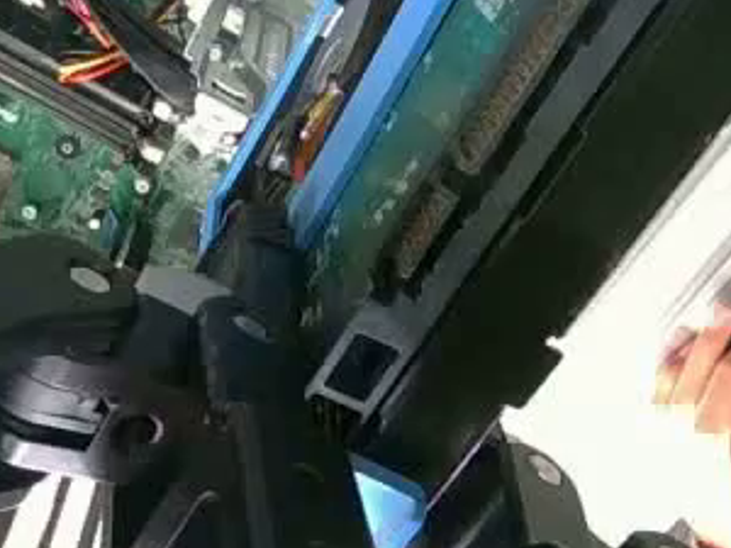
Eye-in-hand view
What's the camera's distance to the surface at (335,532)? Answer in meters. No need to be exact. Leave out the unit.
0.08
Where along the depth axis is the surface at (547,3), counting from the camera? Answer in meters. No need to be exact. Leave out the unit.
0.11
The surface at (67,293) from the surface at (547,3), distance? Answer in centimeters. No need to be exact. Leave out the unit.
6
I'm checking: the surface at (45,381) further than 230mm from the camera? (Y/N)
N
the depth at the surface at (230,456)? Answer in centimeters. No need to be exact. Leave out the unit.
9
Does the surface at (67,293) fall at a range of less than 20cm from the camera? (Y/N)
Y
